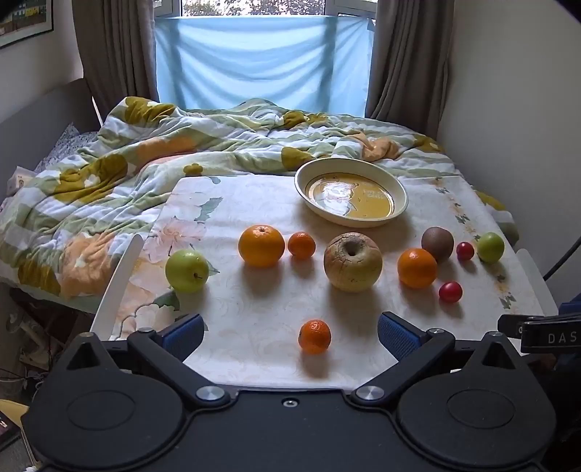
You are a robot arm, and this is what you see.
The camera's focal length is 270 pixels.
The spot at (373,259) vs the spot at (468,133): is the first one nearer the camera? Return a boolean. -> True
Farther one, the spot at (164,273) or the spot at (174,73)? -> The spot at (174,73).
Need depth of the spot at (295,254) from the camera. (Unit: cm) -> 35.3 centimetres.
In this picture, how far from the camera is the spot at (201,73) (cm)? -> 126.8 centimetres.
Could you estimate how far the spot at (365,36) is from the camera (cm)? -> 110.1 centimetres.
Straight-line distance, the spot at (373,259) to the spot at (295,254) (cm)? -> 10.5 centimetres.
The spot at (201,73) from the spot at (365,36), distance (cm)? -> 96.3 centimetres.
